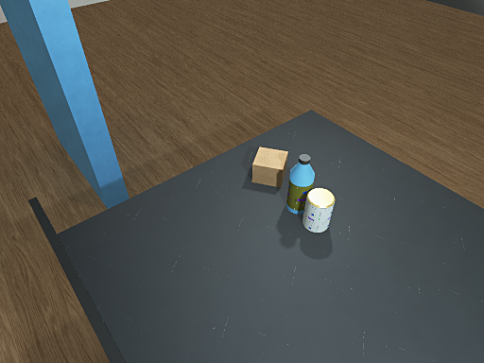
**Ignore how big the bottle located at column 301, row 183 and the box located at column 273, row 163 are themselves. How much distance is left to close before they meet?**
2.1 inches

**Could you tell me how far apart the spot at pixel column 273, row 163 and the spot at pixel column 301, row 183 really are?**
6.4 inches

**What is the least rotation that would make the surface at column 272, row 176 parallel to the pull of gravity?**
0 degrees

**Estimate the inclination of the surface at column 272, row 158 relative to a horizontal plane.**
0 degrees

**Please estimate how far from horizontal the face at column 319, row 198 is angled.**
0 degrees

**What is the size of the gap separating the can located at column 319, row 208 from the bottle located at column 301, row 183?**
0.5 inches

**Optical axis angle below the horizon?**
43 degrees

